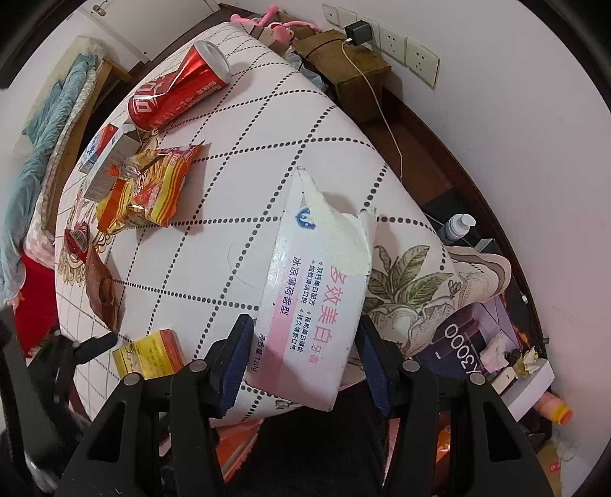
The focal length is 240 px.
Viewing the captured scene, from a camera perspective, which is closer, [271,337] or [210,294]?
[271,337]

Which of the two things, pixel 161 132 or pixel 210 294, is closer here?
pixel 210 294

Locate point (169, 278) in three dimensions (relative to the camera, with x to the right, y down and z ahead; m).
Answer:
(-0.110, 0.016, 0.171)

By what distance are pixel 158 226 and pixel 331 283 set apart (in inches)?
6.66

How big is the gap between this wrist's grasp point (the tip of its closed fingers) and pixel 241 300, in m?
0.048

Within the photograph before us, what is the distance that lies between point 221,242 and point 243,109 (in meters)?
0.124

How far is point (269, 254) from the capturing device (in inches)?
5.84

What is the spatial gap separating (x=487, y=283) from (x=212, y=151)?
0.251m

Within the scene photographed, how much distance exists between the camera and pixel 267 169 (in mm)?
158

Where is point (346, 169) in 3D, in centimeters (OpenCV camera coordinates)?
(2.7, -5.7, 14.2)

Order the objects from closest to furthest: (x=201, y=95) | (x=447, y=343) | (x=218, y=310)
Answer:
(x=218, y=310) → (x=201, y=95) → (x=447, y=343)

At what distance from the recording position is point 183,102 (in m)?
0.173

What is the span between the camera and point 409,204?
0.132m

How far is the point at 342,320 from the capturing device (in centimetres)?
10.1

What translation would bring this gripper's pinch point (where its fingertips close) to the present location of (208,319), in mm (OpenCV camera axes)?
(-69, 7, 26)

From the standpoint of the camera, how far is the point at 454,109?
1.143 ft

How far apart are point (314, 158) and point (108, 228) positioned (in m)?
0.197

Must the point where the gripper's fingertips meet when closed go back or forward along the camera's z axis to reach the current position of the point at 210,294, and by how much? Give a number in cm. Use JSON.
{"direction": "forward", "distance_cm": 2.8}

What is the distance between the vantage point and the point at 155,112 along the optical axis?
166mm

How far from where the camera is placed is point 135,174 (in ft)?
0.600

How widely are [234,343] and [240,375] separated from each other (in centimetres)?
1.4

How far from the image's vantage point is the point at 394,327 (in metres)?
0.124

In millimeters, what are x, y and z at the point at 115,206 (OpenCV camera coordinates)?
(-189, -53, 177)

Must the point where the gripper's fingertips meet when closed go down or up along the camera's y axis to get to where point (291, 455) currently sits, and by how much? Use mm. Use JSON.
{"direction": "down", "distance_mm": 174}

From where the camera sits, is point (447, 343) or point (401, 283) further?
point (447, 343)

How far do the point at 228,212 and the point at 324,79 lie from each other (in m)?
0.519

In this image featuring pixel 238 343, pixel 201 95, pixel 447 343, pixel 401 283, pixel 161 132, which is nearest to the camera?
pixel 238 343
